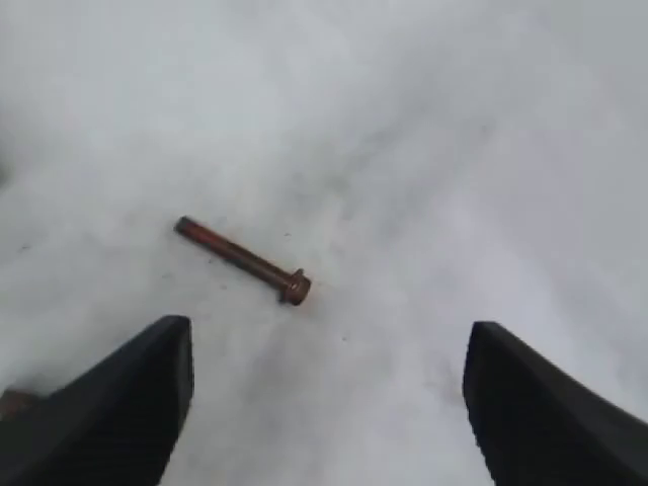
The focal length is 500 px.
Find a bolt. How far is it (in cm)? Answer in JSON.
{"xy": [244, 259], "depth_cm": 25.2}
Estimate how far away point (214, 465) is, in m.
0.219
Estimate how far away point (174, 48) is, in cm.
28.1
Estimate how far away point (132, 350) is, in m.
0.096
